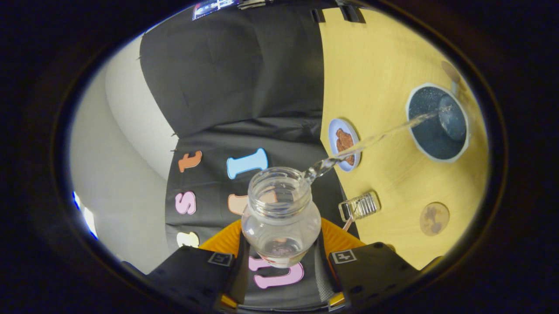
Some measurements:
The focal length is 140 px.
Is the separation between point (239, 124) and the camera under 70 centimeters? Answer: No.
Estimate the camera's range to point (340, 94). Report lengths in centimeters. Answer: About 39.9 centimeters.
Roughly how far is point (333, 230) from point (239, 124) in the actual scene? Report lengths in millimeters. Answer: About 1228 millimeters.
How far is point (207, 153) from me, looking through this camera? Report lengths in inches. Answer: About 43.6 inches.
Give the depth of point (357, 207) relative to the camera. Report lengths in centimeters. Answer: About 31.9 centimeters.
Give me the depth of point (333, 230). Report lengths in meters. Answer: About 0.106 meters.
